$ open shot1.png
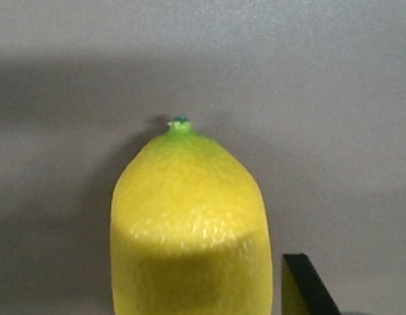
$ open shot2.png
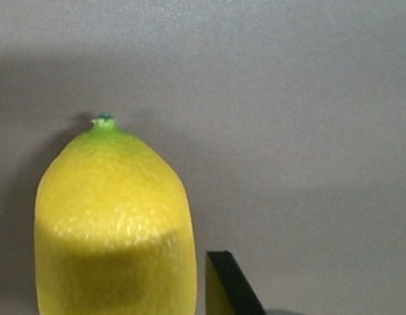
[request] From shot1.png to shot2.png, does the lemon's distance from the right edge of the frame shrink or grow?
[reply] grow
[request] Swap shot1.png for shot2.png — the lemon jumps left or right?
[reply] left
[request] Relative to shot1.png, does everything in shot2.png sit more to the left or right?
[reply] left
